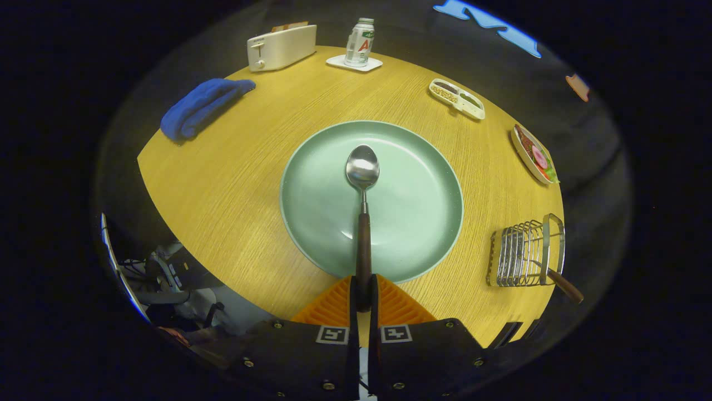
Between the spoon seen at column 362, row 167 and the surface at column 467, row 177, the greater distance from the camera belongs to the surface at column 467, row 177.
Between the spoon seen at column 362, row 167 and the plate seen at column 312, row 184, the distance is 60 millimeters.
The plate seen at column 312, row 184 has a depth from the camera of 192 millimeters.
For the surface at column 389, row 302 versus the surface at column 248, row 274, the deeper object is the surface at column 248, row 274.
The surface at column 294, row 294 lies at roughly 151 millimeters from the camera.
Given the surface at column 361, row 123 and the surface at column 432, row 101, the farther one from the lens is the surface at column 432, row 101.
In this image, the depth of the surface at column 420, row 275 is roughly 156 millimeters.
